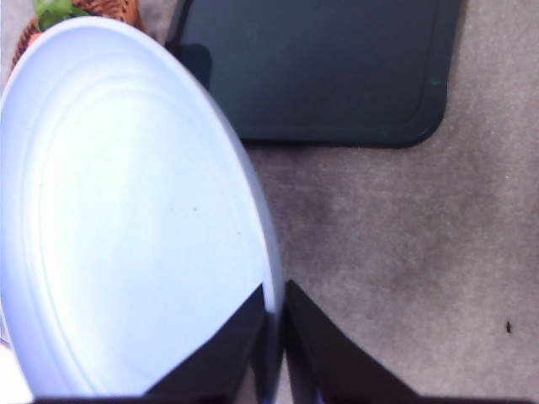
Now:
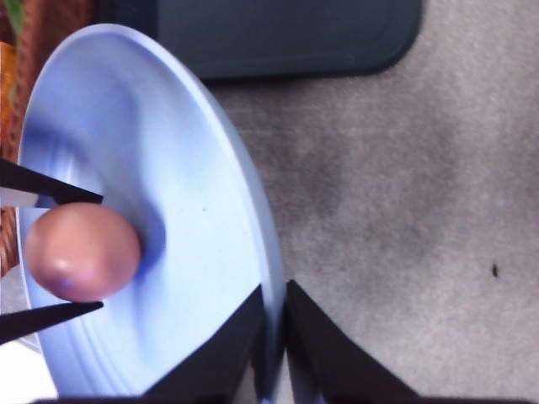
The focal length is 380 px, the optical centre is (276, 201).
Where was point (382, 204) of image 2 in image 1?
[408, 260]
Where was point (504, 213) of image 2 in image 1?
[516, 276]
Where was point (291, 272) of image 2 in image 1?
hidden
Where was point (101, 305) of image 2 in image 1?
hidden
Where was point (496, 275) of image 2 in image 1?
[510, 331]
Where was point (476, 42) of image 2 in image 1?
[492, 129]
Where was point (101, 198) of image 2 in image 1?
hidden
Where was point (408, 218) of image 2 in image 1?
[431, 274]
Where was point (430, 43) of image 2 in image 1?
[454, 127]
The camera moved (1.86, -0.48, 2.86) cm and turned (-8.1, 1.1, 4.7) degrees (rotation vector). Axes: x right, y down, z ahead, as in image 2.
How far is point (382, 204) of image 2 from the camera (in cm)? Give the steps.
In image 1: (408, 260)
Lens distortion: small
Corrected for the turn = (408, 260) rotated by (8.1, -1.1, -4.7) degrees = (401, 195)
Shift in x = 401 - 382 = 19 px
Pixels from centre = 401 - 276 = 125 px
Depth = (focal length * move right - pixels from centre * move ahead) / shift = (380 * 1.86 - 125 * 2.86) / 19 = (706.8 - 357.5) / 19 = 349.3 / 19 = 18.4 cm
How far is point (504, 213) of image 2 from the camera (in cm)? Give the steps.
In image 1: (516, 276)
Lens distortion: small
Corrected for the turn = (516, 276) rotated by (8.1, -1.1, -4.7) degrees = (506, 202)
Shift in y = 202 - 213 = -11 px
Pixels from centre = 202 - 201 = 1 px
Depth = (focal length * move down - pixels from centre * move ahead) / shift = (380 * (-0.48) - 1 * 2.86) / (-11) = (-182.4 - 2.86) / (-11) = -185.26 / (-11) = 16.8 cm
